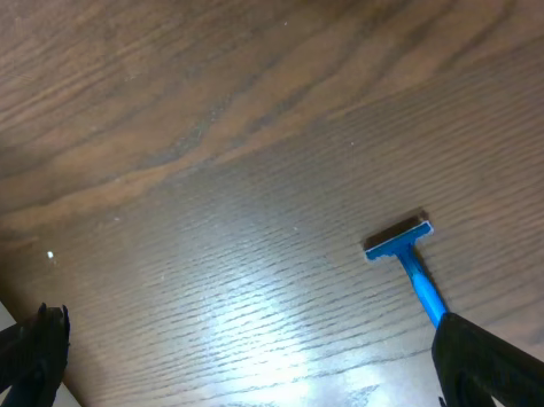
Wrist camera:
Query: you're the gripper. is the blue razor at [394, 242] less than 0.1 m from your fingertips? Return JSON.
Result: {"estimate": false}
